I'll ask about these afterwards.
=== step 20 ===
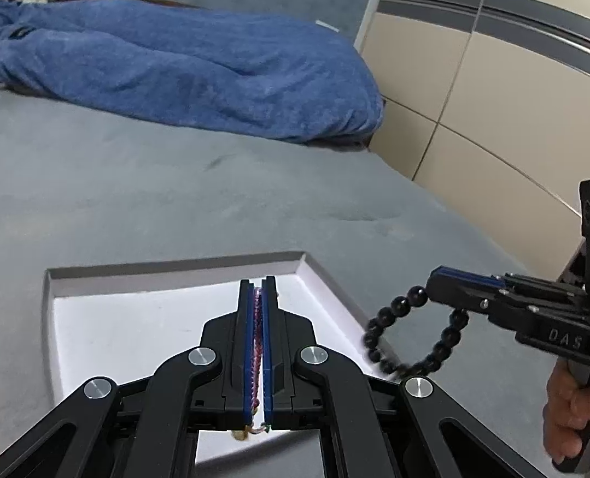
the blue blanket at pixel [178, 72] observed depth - 803 mm
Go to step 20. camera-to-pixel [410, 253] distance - 596 mm
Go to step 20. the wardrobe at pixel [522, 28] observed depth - 998 mm
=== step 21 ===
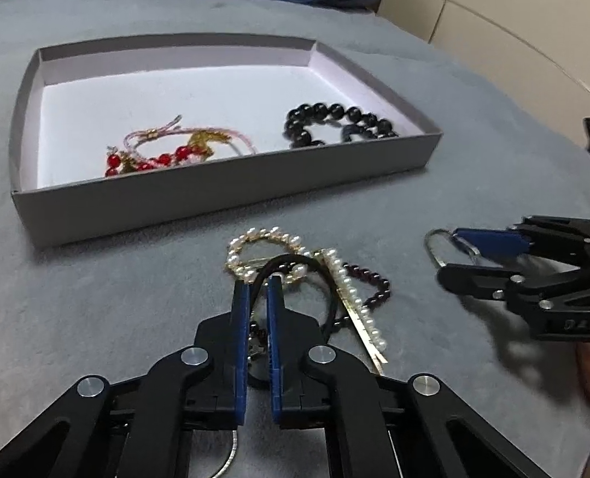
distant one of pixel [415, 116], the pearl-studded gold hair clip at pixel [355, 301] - pixel [415, 116]
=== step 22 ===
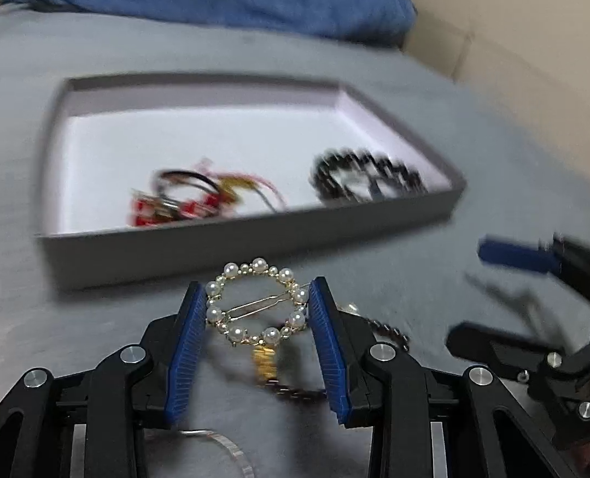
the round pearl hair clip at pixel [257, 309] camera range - 153 mm
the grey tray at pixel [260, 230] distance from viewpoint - 158 mm
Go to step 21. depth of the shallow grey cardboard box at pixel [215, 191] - 157 mm
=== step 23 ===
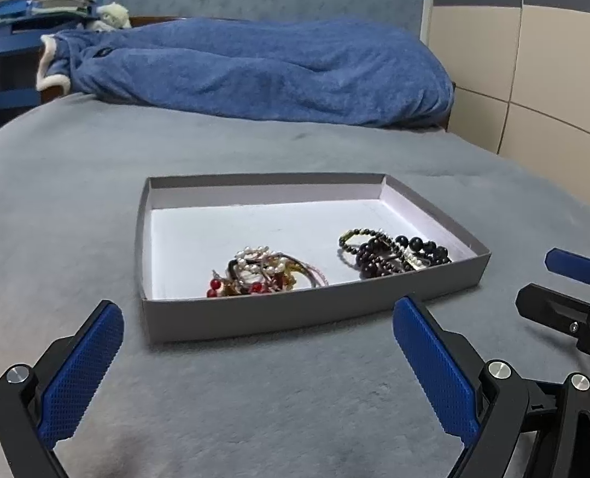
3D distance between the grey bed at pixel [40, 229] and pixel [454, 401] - 346 mm
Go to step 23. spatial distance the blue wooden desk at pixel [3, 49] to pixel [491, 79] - 2288 mm
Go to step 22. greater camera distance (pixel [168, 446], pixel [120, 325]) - pixel [120, 325]
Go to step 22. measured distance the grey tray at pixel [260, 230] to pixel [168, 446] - 104 mm
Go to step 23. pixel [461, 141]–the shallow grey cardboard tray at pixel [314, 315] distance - 991 mm
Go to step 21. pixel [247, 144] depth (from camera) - 219 mm
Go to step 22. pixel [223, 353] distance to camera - 136 mm
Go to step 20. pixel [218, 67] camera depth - 889 mm
